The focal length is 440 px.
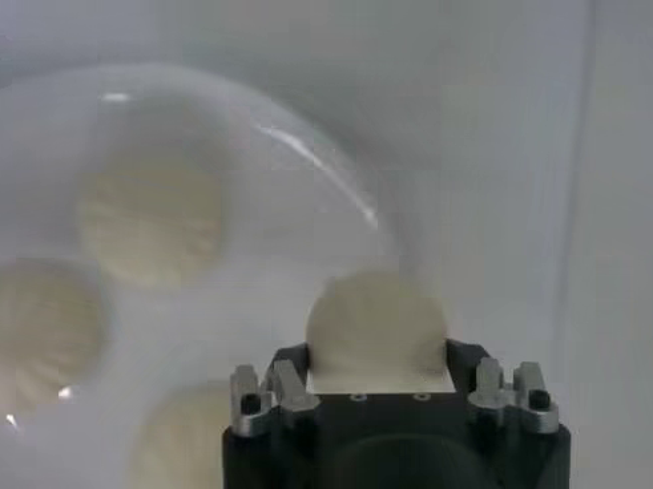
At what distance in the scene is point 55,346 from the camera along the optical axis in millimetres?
267

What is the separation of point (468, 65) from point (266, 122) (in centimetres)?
18.4

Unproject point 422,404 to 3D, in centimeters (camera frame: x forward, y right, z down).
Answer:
(15.7, 3.5, 5.9)

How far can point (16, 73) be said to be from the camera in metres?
0.26

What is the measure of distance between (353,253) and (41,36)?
0.23 m

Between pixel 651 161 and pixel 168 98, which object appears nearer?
pixel 168 98

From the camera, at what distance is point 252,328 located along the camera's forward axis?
0.983 ft

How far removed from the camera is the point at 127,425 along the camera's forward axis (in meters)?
0.28

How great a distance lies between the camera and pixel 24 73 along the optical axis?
0.867 ft

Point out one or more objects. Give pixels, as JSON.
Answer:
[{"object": "bun", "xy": [377, 326]}]

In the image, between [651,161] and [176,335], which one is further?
[651,161]

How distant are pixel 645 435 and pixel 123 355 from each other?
1.459ft

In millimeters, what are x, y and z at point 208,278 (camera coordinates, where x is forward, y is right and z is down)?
(291, -76, 22)

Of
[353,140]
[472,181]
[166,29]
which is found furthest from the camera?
[472,181]

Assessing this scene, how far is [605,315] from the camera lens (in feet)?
1.25

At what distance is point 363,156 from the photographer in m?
0.33

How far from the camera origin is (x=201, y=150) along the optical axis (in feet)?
0.92

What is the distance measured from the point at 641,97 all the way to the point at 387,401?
399mm
